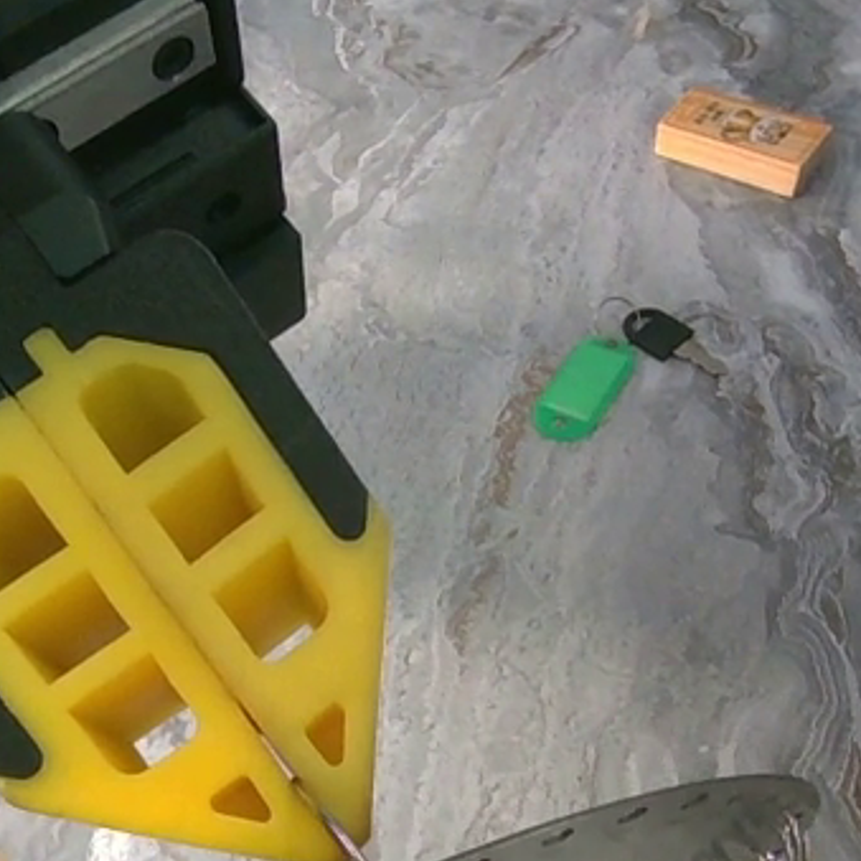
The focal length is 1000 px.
Measured from the camera, the green key is 34.1 centimetres away.
The span of the small wooden block along its longest direction is 6.1 centimetres.
